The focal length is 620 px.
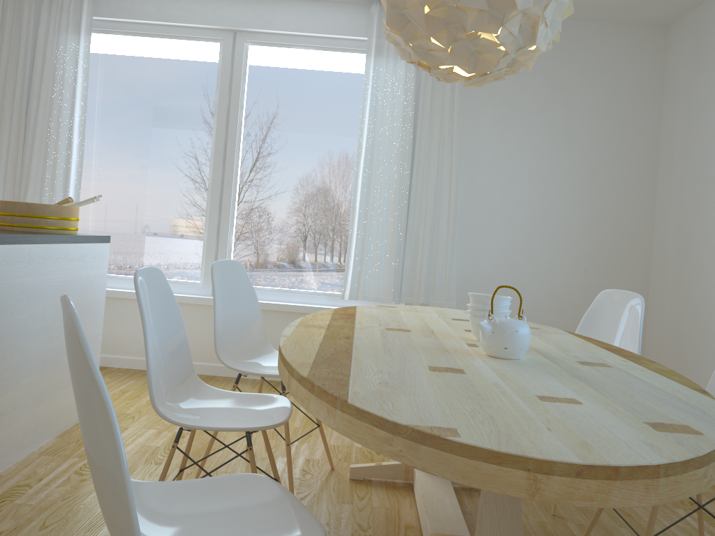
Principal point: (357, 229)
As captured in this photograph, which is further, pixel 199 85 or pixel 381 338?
pixel 199 85

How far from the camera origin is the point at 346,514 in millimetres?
2335

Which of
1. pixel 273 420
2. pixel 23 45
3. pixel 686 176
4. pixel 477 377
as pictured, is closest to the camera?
pixel 477 377

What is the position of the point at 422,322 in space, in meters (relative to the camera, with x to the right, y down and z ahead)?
(0.26, 0.38, 2.49)

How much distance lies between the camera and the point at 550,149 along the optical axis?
4352 millimetres

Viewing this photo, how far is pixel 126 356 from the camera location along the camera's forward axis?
4.36 meters

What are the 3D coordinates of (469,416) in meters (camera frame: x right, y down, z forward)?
(0.21, 0.35, 1.16)

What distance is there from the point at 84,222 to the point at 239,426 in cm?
320

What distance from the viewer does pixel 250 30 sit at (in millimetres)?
4414

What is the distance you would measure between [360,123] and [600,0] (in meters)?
1.75

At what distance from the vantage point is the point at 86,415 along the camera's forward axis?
101 cm

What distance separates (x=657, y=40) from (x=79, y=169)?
4175mm

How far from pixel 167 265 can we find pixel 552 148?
2866mm

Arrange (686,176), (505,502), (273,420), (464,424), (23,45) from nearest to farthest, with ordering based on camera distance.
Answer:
(464,424), (505,502), (273,420), (686,176), (23,45)

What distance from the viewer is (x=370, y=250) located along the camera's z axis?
13.9ft

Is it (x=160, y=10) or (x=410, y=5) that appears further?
(x=160, y=10)

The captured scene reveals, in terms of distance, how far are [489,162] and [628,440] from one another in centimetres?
341

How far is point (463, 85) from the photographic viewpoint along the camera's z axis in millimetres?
2098

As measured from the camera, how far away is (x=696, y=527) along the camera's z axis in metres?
2.47

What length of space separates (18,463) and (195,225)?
215 cm

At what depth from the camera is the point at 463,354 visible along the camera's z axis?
1.81 m

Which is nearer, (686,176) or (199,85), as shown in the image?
(686,176)

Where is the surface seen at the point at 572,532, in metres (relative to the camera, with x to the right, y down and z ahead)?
(0.81, 1.15, 2.33)
